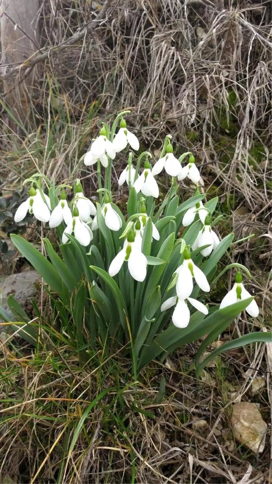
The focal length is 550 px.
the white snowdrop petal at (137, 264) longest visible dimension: 30 mm.
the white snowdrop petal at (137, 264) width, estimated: 16 mm.
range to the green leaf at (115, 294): 500 mm.
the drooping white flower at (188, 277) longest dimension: 40 mm.
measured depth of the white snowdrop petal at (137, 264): 445 mm.
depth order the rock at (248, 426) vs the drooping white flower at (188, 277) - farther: The rock.
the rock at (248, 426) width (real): 33 mm.
